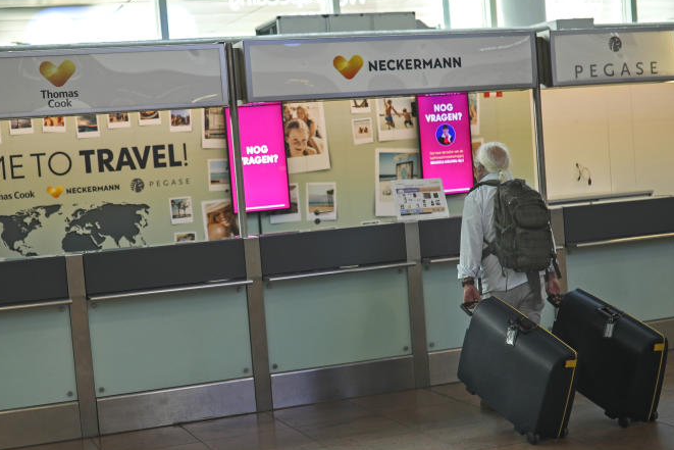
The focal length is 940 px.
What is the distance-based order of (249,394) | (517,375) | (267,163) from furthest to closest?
(267,163)
(249,394)
(517,375)

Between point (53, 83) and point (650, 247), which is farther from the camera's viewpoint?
point (650, 247)

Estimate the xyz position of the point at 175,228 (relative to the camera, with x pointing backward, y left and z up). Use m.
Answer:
(-6.69, 1.15, -0.02)

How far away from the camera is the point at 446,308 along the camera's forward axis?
6510 mm

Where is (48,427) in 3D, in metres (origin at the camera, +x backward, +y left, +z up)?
(-5.51, 1.72, -1.20)

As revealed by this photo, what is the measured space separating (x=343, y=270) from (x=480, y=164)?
3.77ft

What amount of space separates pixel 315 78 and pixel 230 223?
1319mm

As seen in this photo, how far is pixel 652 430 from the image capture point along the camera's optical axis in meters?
5.01

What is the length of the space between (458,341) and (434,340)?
18 centimetres

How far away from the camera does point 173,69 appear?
572 centimetres

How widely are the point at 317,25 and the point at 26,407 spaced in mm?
3302

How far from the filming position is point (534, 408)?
4.78 metres

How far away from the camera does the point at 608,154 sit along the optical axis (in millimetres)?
7837

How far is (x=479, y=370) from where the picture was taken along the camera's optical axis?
17.1 feet

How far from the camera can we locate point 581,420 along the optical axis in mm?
5273

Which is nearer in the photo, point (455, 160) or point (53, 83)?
point (53, 83)

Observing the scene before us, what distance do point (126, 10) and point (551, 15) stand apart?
17.8ft

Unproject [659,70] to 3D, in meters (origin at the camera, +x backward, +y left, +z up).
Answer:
(-6.94, -2.30, 1.10)

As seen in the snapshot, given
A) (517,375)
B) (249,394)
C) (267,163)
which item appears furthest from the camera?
(267,163)

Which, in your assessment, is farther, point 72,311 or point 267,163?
point 267,163

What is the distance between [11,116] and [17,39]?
547cm

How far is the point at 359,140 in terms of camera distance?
731 cm

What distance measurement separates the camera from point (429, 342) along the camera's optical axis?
646 centimetres
